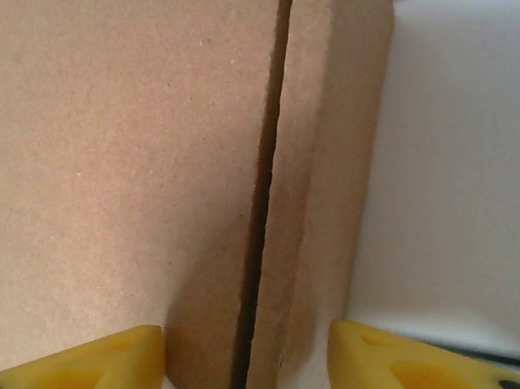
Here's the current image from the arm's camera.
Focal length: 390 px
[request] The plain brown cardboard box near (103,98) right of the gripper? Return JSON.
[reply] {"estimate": false}
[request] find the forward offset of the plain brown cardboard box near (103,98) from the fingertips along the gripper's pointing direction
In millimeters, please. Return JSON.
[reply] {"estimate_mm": 36}
